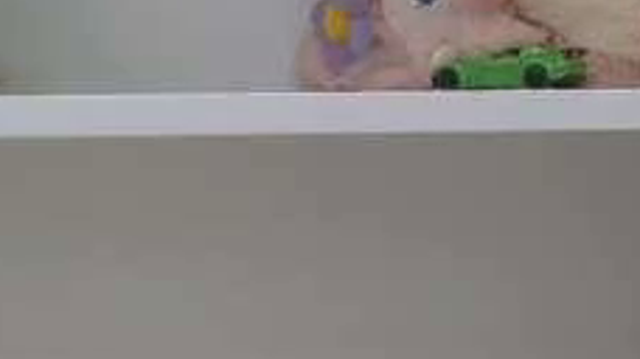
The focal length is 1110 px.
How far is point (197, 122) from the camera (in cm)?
47.9
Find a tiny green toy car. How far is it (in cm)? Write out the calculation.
Location: (531, 68)
Opposite edges: (439, 67), (585, 67)
Size in the image = 585 − 439 = 146 px
Physical size ≈ 7.6 cm
Depth = focal length × physical size / size in the image = 1110 × 7.6 / 146 = 57.8 cm
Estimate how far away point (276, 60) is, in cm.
71.6
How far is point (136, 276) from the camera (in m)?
0.718
